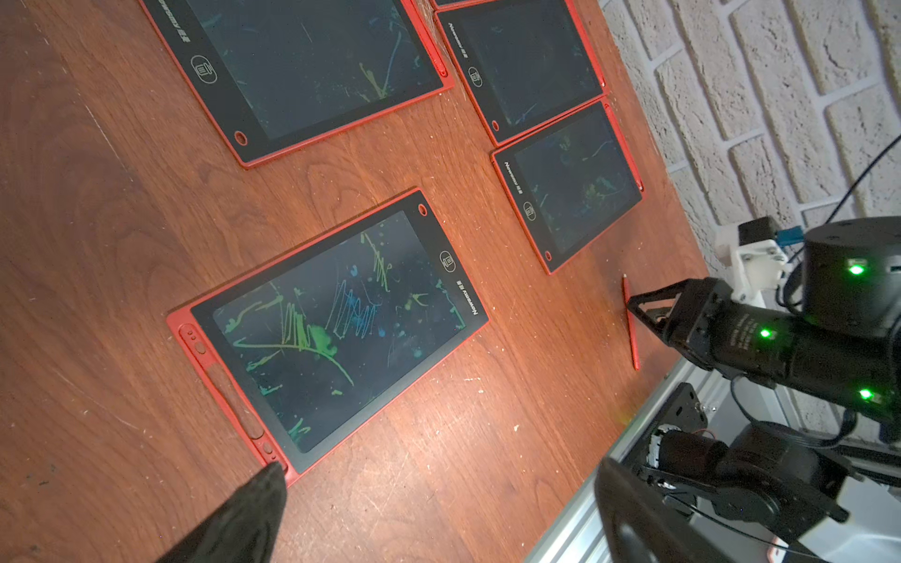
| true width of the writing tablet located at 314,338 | 14.3 cm. |
